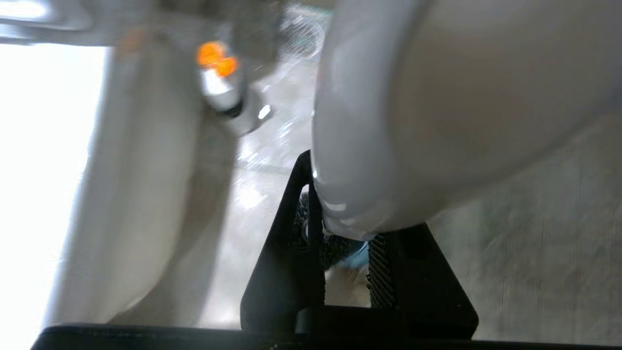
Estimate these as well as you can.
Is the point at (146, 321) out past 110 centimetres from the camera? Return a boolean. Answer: False
